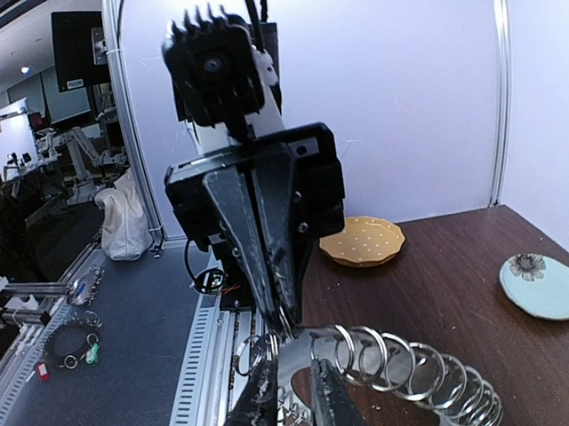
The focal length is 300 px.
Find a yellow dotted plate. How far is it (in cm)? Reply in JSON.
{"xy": [370, 241], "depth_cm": 66.9}
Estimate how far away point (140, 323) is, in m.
0.508
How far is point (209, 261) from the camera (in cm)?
68.9
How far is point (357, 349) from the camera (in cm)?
10.1
